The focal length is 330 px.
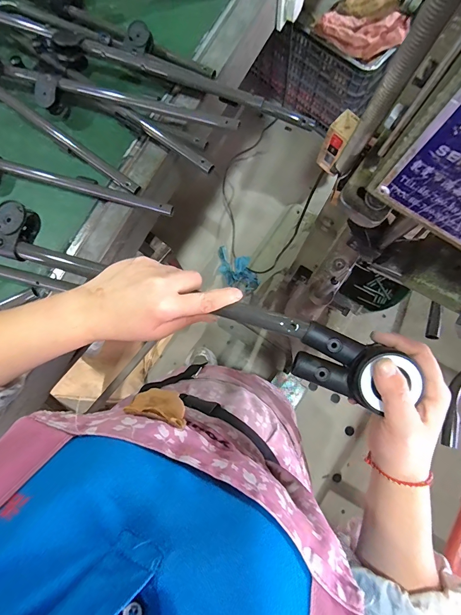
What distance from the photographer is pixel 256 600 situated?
6.54 inches

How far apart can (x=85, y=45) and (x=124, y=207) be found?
0.29 m

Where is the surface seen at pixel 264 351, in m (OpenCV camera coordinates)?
(0.141, 0.186, 1.373)

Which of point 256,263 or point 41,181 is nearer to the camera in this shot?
point 41,181

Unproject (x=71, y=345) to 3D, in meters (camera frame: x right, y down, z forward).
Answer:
(-0.149, 0.036, 0.308)

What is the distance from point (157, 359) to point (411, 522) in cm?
118.4

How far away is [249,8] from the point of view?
63.5 centimetres

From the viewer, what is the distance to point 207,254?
4.694 ft

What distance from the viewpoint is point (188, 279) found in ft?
1.03

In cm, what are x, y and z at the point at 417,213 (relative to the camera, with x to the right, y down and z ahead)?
(8.7, -4.4, 15.2)

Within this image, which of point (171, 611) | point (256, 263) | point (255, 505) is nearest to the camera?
point (171, 611)

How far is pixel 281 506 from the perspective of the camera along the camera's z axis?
0.689ft

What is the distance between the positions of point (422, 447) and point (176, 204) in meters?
1.38

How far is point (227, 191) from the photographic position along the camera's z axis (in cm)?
149.7

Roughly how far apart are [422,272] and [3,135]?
764 mm

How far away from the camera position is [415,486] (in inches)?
10.64

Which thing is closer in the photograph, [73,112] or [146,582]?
[146,582]

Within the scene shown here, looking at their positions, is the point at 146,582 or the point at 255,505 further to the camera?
the point at 255,505

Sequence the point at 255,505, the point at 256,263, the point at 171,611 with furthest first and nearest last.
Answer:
the point at 256,263 → the point at 255,505 → the point at 171,611

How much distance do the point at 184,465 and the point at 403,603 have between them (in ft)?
0.71

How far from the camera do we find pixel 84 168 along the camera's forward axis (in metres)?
0.58

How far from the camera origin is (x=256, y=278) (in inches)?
50.97

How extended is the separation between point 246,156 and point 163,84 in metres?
0.94
